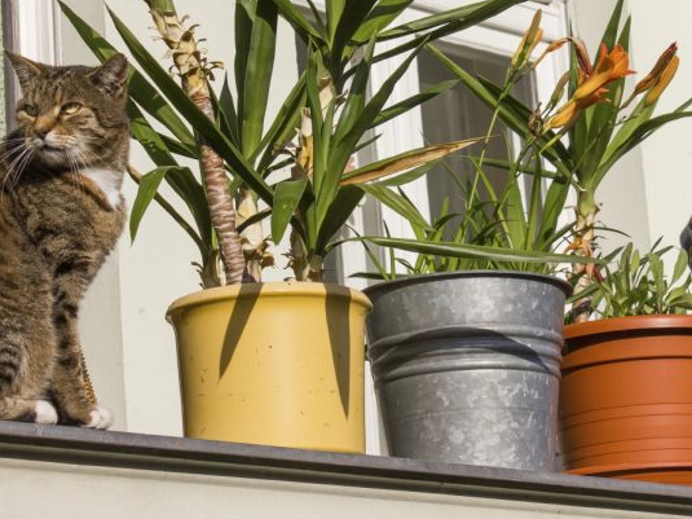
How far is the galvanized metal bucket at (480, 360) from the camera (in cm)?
246.5
